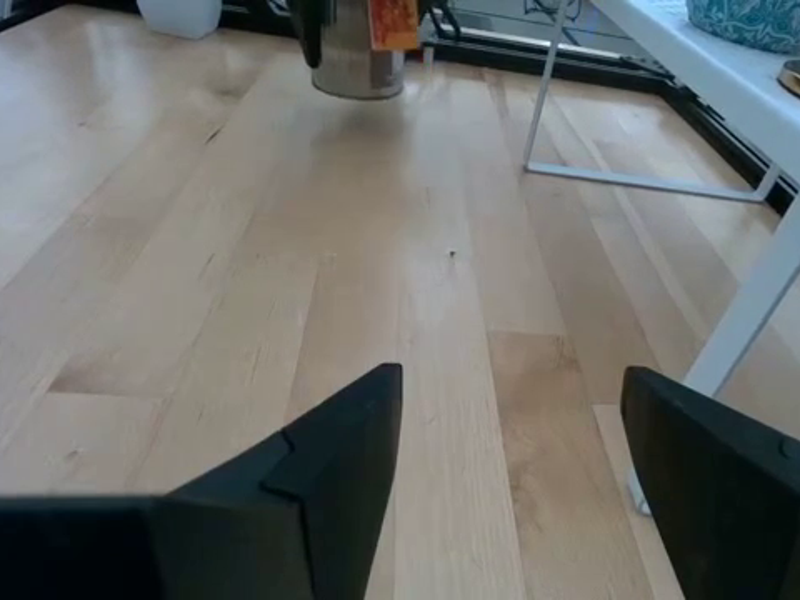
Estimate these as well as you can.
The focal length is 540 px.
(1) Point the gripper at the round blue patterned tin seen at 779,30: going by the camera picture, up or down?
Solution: Up.
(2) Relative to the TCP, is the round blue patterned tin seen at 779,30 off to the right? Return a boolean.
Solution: True
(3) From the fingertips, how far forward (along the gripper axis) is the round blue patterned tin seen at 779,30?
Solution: 14.1 centimetres.
